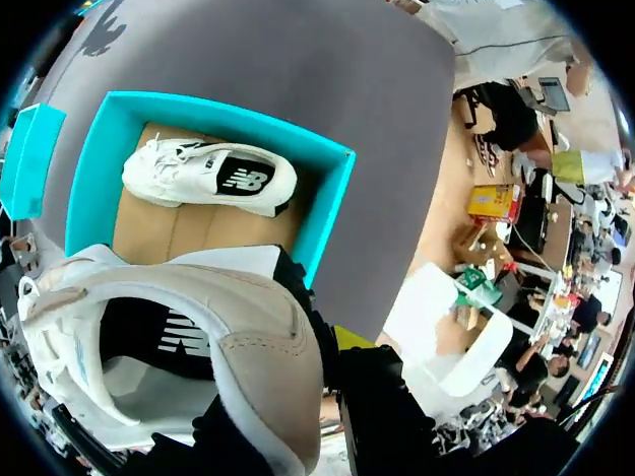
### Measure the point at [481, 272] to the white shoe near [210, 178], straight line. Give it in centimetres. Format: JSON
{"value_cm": 159.5}

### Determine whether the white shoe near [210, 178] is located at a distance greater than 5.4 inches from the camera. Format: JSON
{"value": true}

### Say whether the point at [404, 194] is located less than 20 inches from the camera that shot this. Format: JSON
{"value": true}

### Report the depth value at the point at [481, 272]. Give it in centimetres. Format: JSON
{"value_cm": 115.7}

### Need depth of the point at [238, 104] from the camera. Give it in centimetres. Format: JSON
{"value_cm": 30.7}

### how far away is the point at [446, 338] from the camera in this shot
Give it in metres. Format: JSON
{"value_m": 1.531}

